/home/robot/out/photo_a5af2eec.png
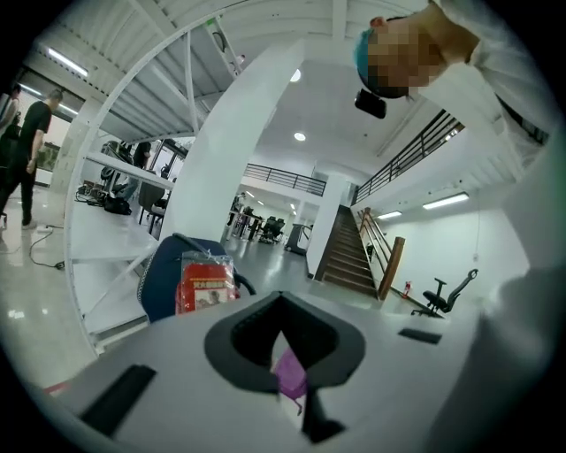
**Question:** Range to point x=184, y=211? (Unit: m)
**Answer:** approximately 0.50 metres

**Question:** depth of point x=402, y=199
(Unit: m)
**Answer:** approximately 2.70 metres

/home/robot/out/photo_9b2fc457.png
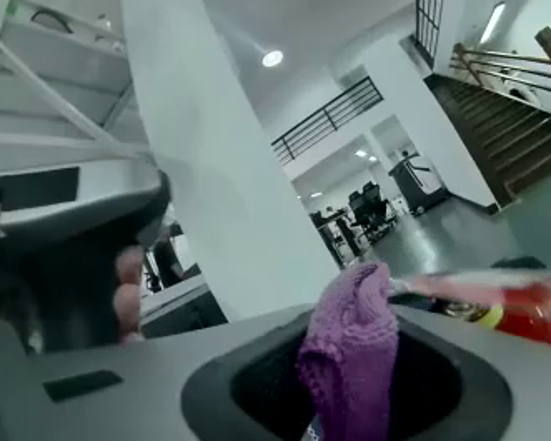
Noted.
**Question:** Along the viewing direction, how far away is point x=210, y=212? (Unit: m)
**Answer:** approximately 0.58 metres

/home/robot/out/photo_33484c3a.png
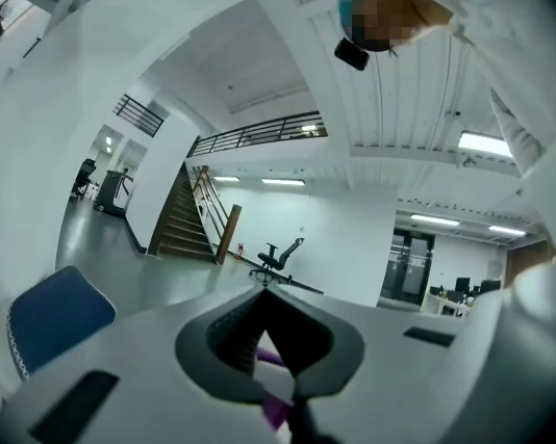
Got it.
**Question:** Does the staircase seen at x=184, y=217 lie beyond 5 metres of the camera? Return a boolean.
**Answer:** false

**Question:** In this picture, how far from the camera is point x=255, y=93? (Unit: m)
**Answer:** approximately 4.62 metres

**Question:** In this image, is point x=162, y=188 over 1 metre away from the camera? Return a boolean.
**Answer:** true

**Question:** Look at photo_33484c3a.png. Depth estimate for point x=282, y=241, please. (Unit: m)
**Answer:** approximately 3.67 metres

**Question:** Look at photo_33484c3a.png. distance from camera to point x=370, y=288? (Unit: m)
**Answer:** approximately 2.61 metres

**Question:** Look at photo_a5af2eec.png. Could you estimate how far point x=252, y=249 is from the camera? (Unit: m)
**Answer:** approximately 3.05 metres

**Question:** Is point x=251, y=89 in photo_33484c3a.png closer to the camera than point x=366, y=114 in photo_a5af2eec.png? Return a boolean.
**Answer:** false

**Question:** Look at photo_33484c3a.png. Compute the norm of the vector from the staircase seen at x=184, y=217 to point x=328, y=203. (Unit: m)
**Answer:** approximately 3.13 metres

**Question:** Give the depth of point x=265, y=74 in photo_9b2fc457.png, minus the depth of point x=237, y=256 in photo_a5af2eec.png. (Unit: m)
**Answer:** 3.89 metres

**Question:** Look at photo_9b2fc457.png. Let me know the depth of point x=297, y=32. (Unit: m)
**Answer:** approximately 5.29 metres

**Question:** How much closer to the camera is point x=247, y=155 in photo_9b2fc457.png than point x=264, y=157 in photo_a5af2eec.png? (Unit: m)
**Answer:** 5.96 metres

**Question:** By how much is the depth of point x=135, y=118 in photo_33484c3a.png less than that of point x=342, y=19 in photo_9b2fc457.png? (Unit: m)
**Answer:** 1.78 metres

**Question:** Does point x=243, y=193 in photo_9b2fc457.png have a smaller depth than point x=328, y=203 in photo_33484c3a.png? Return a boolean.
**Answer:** true

